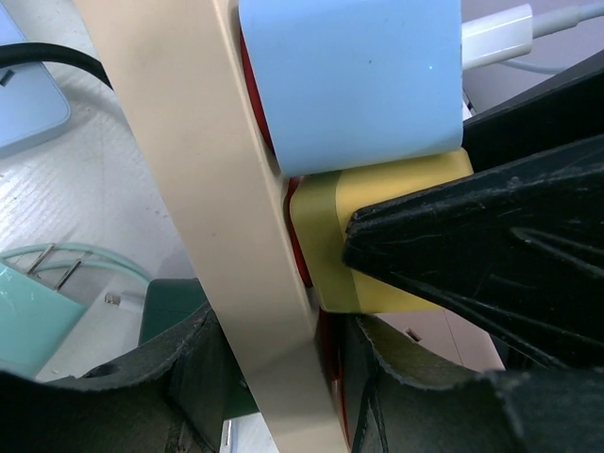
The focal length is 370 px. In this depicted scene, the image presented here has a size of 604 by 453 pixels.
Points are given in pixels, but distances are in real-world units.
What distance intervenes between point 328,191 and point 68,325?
13.2cm

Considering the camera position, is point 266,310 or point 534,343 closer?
point 534,343

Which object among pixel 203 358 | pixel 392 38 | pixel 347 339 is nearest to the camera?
pixel 392 38

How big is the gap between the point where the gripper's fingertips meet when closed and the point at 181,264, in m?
0.088

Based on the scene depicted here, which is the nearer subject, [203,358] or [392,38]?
[392,38]

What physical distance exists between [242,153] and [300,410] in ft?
0.290

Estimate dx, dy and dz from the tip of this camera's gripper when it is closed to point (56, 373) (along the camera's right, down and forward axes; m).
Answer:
(-0.110, 0.043, 0.022)

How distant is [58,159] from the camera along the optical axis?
6.91 inches

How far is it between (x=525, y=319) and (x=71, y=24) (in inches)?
9.05

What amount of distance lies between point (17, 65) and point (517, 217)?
0.609ft

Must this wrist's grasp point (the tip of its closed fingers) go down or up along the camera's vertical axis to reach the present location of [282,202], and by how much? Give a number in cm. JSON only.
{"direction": "up", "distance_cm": 3.1}

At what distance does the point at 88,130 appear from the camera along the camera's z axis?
0.184m

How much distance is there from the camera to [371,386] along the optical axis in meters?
0.081

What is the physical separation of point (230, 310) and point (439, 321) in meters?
0.104

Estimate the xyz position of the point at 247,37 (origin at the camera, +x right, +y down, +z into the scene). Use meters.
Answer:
(-0.012, -0.038, 0.072)

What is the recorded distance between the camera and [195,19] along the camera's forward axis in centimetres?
7.2

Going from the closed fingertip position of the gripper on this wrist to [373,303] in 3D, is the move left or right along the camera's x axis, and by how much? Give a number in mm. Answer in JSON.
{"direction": "right", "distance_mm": 26}

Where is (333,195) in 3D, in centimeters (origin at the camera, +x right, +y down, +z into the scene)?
(0.6, -0.8, 8.8)

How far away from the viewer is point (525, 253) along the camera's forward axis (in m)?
0.070

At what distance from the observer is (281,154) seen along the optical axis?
84 millimetres

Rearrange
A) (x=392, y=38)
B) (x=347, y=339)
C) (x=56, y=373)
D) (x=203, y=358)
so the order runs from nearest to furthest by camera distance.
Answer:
(x=392, y=38)
(x=203, y=358)
(x=347, y=339)
(x=56, y=373)

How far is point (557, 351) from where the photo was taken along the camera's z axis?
0.078m

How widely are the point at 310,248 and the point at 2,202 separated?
0.503 ft

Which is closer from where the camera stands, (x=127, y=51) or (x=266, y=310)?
(x=127, y=51)

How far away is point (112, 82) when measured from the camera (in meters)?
0.078

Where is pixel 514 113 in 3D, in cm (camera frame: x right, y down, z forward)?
(5.3, -3.0, 9.3)

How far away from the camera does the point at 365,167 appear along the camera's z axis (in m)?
0.091
